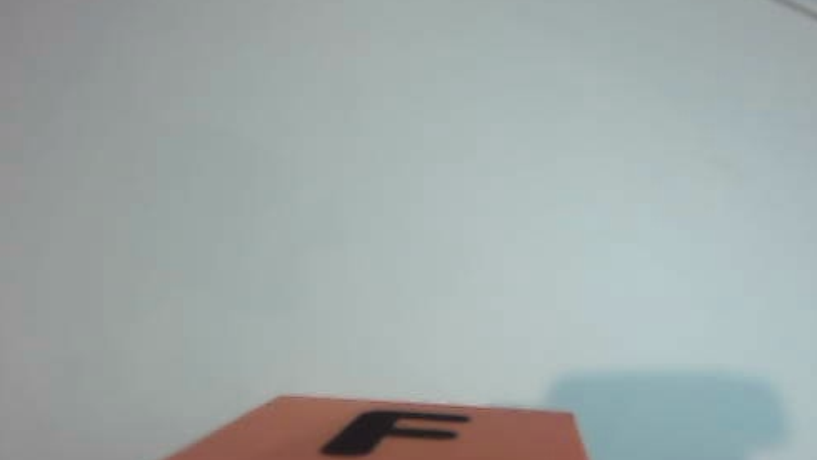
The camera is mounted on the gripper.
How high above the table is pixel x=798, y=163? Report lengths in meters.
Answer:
0.000 m.
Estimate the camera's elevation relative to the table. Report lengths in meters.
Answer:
0.297 m.
